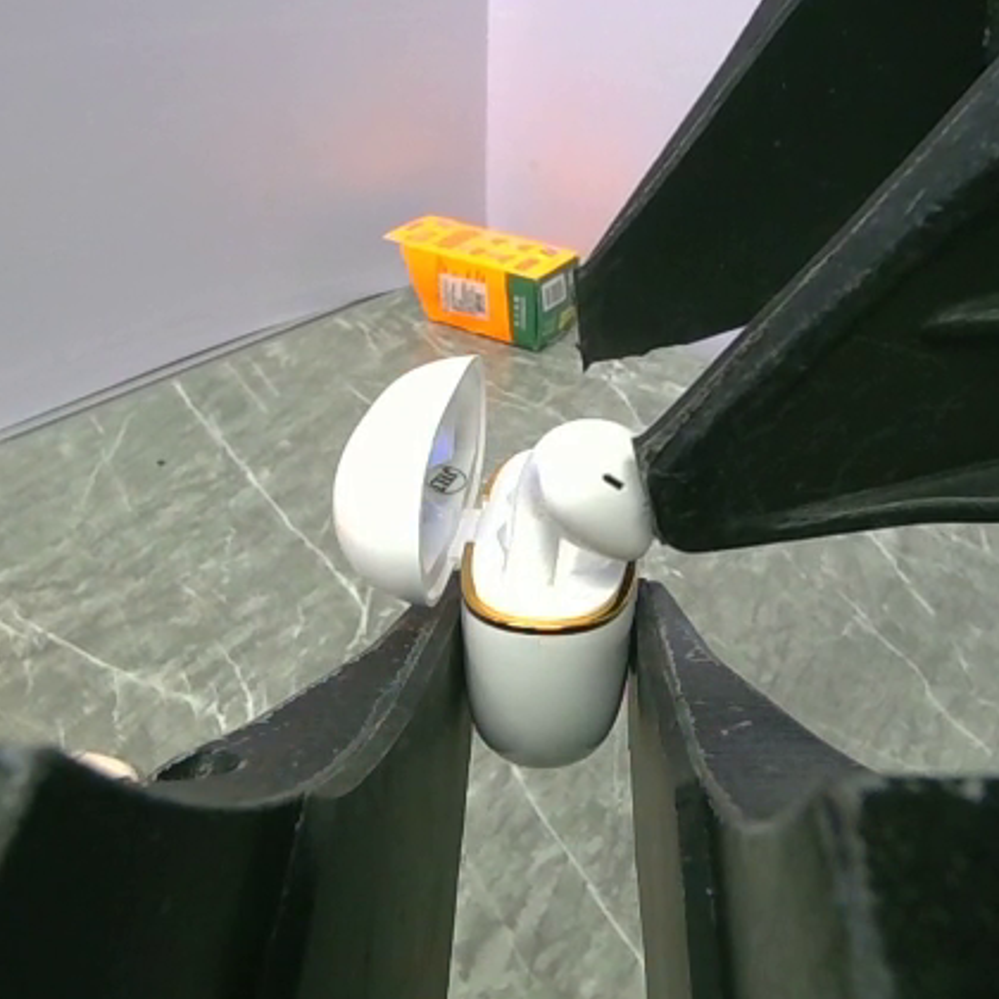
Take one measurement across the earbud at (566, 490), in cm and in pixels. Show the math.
Physical size ≈ 1.4 cm
Edges: (552, 431), (581, 549)
Size in pixels = √((581 - 552)² + (549 - 431)²) = 122 px
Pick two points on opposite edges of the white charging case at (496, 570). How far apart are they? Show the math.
Physical size ≈ 5.3 cm
Edges: (371, 405), (613, 724)
Size in pixels = √((613 - 371)² + (724 - 405)²) = 400 px
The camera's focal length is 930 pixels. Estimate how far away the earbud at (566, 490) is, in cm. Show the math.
Depth = focal length · physical size / size in pixels = 930 · 1.4 / 122 = 10.7 cm
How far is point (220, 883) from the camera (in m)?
0.049
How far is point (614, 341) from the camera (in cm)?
14.8
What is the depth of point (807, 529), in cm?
10.3
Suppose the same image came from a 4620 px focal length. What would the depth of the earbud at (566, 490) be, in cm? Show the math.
Depth = focal length · physical size / size in pixels = 4620 · 1.4 / 122 = 53.0 cm
